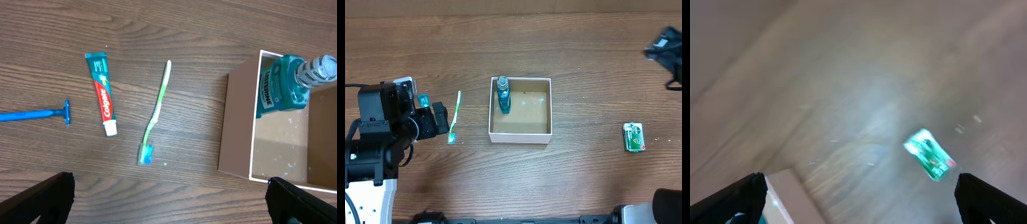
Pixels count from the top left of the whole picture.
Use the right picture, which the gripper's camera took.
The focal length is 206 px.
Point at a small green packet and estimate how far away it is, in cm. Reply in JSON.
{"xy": [929, 154], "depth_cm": 40.1}
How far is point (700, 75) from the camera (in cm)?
53.4
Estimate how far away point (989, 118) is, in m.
0.41
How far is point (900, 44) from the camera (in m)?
0.46
